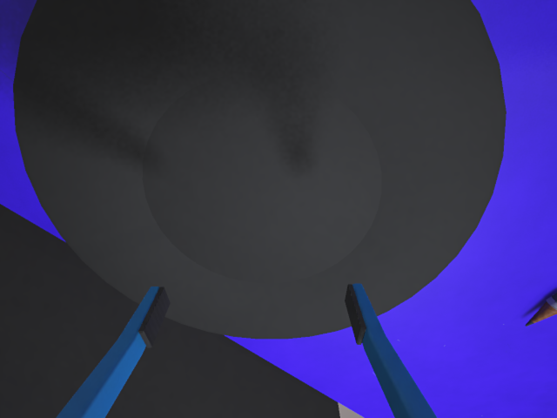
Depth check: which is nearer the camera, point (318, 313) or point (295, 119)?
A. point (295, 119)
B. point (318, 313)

A. point (295, 119)

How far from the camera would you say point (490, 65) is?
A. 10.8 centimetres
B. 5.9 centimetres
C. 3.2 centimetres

A. 10.8 centimetres

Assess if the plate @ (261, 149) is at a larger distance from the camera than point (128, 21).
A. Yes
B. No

A. Yes

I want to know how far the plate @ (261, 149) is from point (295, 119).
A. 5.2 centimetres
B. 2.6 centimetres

B. 2.6 centimetres

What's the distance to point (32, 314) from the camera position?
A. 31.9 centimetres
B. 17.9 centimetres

A. 31.9 centimetres

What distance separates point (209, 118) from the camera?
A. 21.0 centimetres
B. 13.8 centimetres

B. 13.8 centimetres

